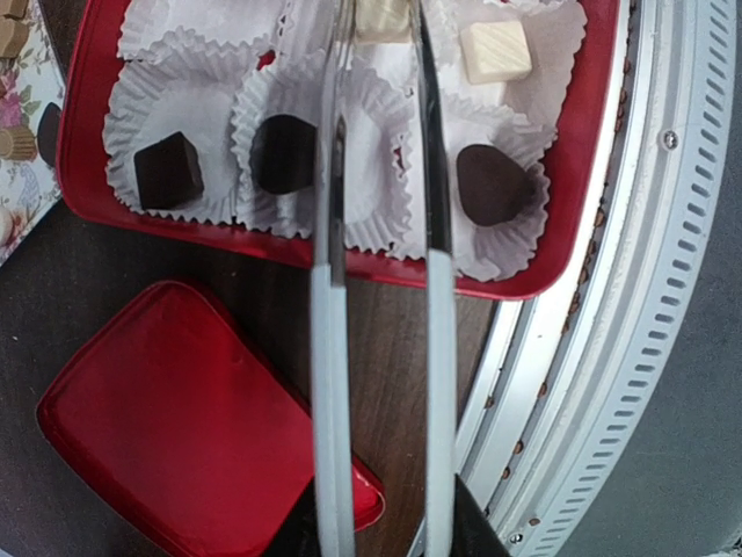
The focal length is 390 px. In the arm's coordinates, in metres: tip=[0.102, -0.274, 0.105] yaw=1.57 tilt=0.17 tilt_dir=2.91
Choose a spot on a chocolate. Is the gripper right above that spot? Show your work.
Chocolate: pixel (168, 171)
Spot straight below the gripper: (377, 346)
Gap right in the picture ≈ -0.086 m
Gap up in the picture ≈ 0.086 m
Picture right, in the arm's axes = (cos(yaw), sin(yaw)) = (cos(1.57), sin(1.57)) = (0.001, 1.000)
Picture up, in the arm's axes = (-sin(yaw), cos(yaw)) = (-1.000, 0.001)
Move = gap right * picture right + gap up * picture up = -0.086 * (0.001, 1.000) + 0.086 * (-1.000, 0.001) = (-0.086, -0.086) m
Target = tip + move = (0.102, -0.274) + (-0.086, -0.086) = (0.016, -0.360) m
Distance to move = sqrt((-0.086)^2 + (-0.086)^2) = 0.122 m
Lined up (within 0.02 m)? 0.122 >= 0.02, so no
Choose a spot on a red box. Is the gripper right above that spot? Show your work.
Red box: pixel (96, 66)
Spot straight below the gripper: (377, 346)
Gap right in the picture ≈ -0.105 m
Gap up in the picture ≈ 0.129 m
Picture right, in the arm's axes = (cos(yaw), sin(yaw)) = (cos(1.57), sin(1.57)) = (0.001, 1.000)
Picture up, in the arm's axes = (-sin(yaw), cos(yaw)) = (-1.000, 0.001)
Move = gap right * picture right + gap up * picture up = -0.105 * (0.001, 1.000) + 0.129 * (-1.000, 0.001) = (-0.129, -0.105) m
Target = tip + move = (0.102, -0.274) + (-0.129, -0.105) = (-0.027, -0.379) m
Distance to move = sqrt((-0.129)^2 + (-0.105)^2) = 0.166 m
Lined up (within 0.02 m)? 0.166 >= 0.02, so no
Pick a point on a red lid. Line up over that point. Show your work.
Red lid: pixel (176, 422)
Spot straight below the gripper: (377, 346)
Gap right in the picture ≈ -0.118 m
Gap up in the picture ≈ -0.051 m
Picture right, in the arm's axes = (cos(yaw), sin(yaw)) = (cos(1.57), sin(1.57)) = (0.001, 1.000)
Picture up, in the arm's axes = (-sin(yaw), cos(yaw)) = (-1.000, 0.001)
Move = gap right * picture right + gap up * picture up = -0.118 * (0.001, 1.000) + (-0.051) * (-1.000, 0.001) = (0.051, -0.118) m
Target = tip + move = (0.102, -0.274) + (0.051, -0.118) = (0.153, -0.392) m
Distance to move = sqrt(0.051^2 + (-0.118)^2) = 0.129 m
Already lined up (within 0.02 m)? 0.129 >= 0.02, so no
